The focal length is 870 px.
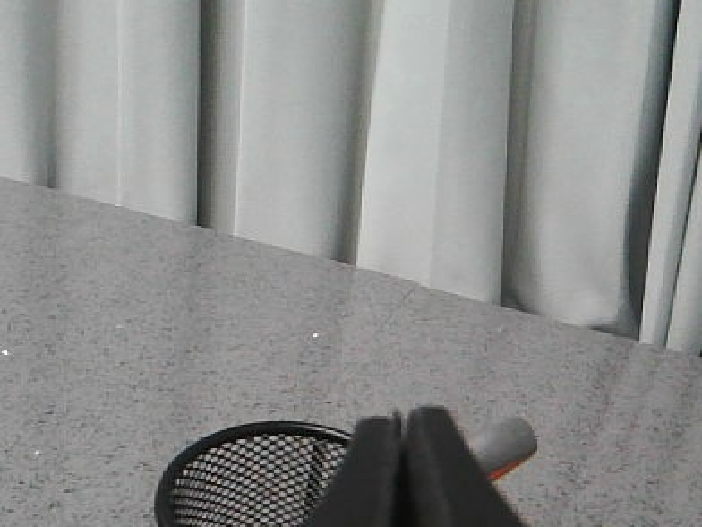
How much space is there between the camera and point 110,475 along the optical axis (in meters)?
0.463

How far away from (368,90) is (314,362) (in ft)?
0.890

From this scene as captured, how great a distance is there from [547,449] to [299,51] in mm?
381

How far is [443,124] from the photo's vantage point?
2.247 feet

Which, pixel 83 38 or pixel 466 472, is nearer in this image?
pixel 466 472

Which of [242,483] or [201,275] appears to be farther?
[201,275]

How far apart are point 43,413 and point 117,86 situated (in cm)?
38.6

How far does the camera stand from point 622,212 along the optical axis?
70.6 cm

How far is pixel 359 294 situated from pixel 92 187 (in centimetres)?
30.9

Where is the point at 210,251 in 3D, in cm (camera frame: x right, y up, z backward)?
(-11.8, 1.0, -75.0)

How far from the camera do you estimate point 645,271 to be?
2.369ft

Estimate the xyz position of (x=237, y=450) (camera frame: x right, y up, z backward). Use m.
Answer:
(-0.039, -0.064, -0.307)

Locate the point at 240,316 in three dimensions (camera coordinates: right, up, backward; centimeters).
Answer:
(-8.0, -3.8, -64.8)

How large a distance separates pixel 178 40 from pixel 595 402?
455 mm

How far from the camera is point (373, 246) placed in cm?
76.5

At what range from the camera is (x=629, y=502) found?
489 millimetres

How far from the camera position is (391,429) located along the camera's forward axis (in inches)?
4.18

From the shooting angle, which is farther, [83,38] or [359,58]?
[83,38]

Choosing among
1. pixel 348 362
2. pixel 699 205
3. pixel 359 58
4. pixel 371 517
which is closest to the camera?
pixel 371 517

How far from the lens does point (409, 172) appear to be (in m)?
0.721

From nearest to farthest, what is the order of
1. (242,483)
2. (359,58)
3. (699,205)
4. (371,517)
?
(371,517)
(242,483)
(699,205)
(359,58)

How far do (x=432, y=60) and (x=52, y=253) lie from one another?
33.6cm

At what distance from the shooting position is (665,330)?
27.97 inches
